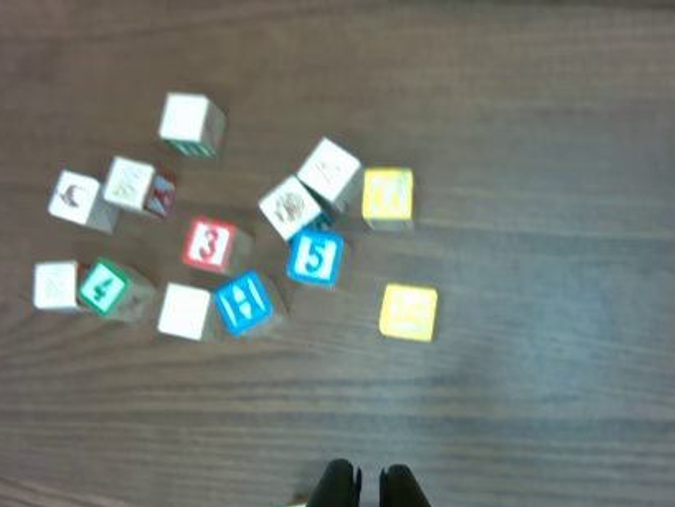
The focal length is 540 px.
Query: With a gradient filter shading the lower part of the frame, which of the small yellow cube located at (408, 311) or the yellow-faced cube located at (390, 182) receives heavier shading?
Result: The small yellow cube.
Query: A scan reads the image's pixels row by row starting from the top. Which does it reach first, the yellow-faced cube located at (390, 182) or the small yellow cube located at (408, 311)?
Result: The yellow-faced cube.
